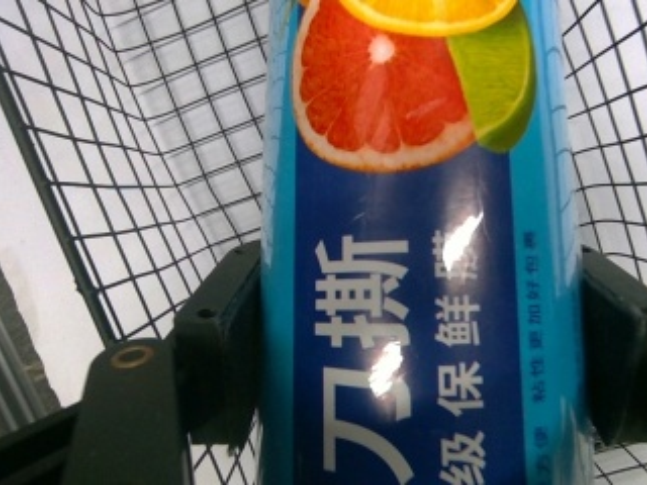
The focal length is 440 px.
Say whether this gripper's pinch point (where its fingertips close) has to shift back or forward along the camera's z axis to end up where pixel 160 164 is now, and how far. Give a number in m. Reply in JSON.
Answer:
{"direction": "forward", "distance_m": 0.066}

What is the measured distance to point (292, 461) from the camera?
6.5 centimetres

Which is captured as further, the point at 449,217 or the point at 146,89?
the point at 146,89

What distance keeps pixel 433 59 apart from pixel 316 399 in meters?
0.05

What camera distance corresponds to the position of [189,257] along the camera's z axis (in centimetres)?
18.3

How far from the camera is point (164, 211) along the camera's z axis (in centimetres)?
18.1

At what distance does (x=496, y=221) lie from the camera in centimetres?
5.8

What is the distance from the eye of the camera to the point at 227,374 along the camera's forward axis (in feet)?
0.23

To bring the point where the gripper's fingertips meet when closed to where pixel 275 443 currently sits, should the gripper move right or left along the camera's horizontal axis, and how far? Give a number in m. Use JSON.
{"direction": "left", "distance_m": 0.027}

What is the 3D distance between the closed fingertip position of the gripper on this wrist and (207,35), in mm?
118

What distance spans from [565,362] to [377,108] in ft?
0.15

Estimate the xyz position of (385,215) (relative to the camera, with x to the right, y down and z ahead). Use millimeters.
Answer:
(9, -4, 61)

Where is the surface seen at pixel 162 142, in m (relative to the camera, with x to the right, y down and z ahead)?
(-0.062, -0.039, 0.177)

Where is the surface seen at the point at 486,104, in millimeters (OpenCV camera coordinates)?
(23, -19, 59)

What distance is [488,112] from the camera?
59 mm

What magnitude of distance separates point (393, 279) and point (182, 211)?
0.14 meters

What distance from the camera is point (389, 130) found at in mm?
61

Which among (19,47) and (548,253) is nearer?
(548,253)

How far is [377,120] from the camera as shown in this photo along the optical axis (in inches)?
2.43

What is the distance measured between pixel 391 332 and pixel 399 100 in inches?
1.28

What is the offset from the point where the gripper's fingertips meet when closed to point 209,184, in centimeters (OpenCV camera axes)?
(-6.4, -3.0, 6.4)

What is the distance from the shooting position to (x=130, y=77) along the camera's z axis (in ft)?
0.57

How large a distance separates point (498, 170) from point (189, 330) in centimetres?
5.1
